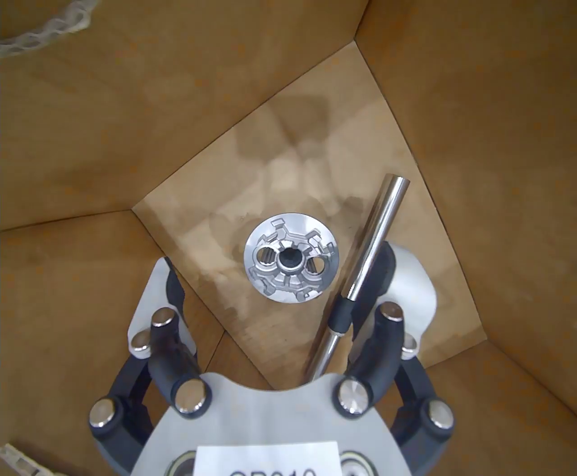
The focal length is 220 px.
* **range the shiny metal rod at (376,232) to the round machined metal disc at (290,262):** 0.082 metres
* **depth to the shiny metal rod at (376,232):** 0.175 metres
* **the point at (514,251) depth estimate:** 0.117 metres
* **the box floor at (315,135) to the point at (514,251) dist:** 0.147 metres
